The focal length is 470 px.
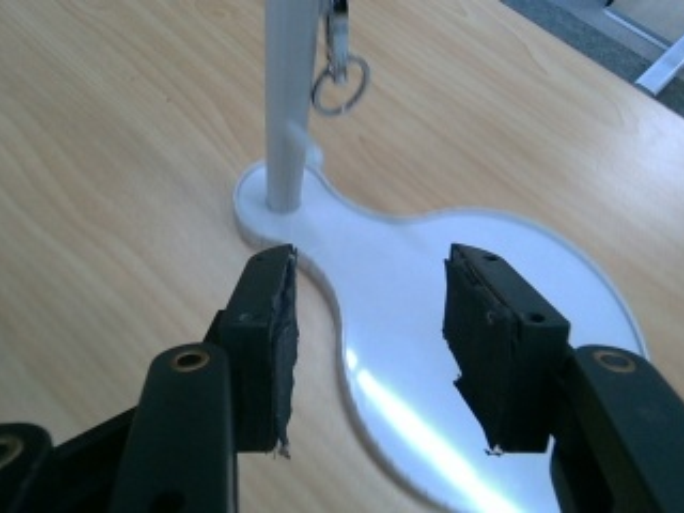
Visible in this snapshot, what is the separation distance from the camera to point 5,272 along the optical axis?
9.71 inches

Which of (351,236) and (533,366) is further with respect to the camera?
(351,236)

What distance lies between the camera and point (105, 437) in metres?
0.06

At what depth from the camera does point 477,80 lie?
363 millimetres

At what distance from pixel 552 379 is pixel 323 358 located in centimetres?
18.1

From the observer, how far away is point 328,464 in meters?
0.22

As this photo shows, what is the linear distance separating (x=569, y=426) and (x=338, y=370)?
181 mm

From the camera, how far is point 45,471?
0.173 ft

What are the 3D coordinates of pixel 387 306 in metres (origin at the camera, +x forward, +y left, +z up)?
(0.252, -0.025, -0.027)

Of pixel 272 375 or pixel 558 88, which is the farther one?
pixel 558 88

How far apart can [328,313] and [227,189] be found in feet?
0.33

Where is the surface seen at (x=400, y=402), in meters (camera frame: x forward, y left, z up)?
(0.229, -0.029, -0.072)

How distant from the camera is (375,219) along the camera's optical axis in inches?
10.91

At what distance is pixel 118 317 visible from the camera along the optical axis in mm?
244

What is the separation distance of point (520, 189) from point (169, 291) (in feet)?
0.77

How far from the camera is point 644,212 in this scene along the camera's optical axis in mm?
323

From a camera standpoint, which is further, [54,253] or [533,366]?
[54,253]
